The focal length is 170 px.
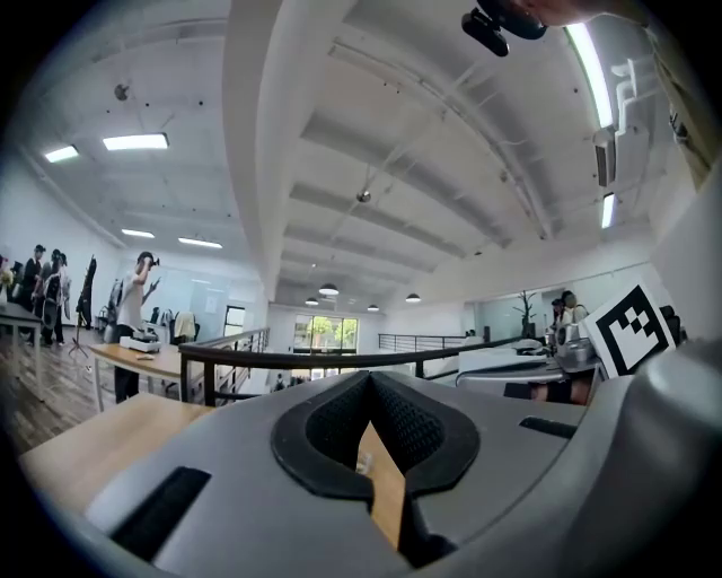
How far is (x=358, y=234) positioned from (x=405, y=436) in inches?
199.16

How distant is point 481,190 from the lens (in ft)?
8.922

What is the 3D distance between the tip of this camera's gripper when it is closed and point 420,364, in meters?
1.452

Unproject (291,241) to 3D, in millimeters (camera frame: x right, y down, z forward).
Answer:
(-2298, -1411, 4922)

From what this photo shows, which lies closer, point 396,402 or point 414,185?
point 396,402

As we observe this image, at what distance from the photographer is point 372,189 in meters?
3.158

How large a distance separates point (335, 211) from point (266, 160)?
287.5 cm

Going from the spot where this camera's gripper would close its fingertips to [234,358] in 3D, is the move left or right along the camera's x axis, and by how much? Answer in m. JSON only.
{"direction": "left", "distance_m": 0.701}

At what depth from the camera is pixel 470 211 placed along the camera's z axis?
342.9cm

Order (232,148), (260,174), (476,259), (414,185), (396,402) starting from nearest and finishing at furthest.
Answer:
(396,402), (232,148), (260,174), (414,185), (476,259)

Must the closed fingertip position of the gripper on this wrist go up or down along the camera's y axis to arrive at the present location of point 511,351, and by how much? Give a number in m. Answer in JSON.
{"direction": "down", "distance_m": 0.481}

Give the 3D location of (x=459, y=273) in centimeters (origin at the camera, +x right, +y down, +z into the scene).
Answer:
(342.6, -48.2, 583.5)

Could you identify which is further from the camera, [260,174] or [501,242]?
[501,242]

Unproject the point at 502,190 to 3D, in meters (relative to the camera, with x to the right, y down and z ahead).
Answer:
(2.644, -1.881, 2.542)

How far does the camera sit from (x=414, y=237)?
182.23 inches

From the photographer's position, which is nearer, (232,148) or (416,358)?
(232,148)

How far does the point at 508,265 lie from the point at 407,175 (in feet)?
14.445

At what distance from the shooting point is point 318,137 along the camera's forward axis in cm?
196.3

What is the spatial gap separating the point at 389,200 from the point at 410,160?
3.822 ft

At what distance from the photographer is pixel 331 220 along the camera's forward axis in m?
4.267

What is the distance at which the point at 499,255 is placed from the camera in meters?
4.774

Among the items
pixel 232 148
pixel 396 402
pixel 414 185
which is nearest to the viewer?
pixel 396 402

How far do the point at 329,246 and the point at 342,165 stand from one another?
2.704 meters

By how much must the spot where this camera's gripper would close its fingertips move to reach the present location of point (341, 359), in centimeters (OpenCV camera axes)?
(-16.4, 39.9, 90.0)

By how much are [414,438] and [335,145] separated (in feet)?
9.875

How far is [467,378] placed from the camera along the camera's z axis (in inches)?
5.63

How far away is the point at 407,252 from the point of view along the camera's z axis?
229.41 inches
